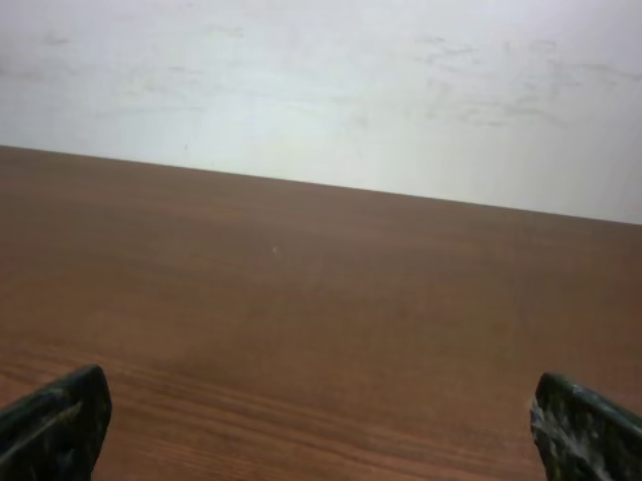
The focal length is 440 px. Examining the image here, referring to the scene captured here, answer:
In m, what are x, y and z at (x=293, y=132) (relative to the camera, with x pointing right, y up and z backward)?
(-0.038, 0.152, -0.615)

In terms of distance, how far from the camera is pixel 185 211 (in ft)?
1.811

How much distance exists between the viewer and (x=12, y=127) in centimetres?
71.2

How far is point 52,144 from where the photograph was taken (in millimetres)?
712

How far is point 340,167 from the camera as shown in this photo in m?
0.625

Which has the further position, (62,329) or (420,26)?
(420,26)

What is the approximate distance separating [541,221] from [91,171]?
2.120ft

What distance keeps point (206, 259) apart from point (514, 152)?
41.0cm

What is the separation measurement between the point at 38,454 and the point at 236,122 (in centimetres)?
59.6

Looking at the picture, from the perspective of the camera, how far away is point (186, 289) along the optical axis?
0.412 meters

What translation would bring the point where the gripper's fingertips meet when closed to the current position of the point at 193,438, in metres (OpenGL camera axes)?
(-0.082, -0.092, -0.181)

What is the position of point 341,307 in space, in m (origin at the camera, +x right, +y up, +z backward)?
(0.019, -0.062, -0.397)

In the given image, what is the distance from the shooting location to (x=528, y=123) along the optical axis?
1.780 feet

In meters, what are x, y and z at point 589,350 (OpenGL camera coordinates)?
(0.226, -0.093, -0.361)

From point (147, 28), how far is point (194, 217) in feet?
0.906

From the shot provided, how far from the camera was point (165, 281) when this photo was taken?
0.422m

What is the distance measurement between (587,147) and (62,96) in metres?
0.754

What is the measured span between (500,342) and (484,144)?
30.0 cm

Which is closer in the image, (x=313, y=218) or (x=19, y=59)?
(x=313, y=218)

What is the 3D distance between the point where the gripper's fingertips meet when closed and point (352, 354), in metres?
0.259

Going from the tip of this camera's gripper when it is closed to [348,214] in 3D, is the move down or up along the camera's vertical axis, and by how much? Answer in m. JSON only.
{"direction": "up", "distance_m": 0.068}

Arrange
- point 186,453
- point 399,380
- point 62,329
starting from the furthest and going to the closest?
point 62,329
point 399,380
point 186,453

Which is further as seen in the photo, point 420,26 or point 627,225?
point 627,225

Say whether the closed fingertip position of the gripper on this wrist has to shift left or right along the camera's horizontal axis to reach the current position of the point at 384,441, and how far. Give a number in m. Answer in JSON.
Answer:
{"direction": "right", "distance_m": 0.040}

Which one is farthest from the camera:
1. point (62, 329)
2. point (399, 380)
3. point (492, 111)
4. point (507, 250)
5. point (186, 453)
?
point (492, 111)

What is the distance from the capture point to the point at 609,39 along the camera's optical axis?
48.2cm

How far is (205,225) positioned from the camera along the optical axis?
0.523 m
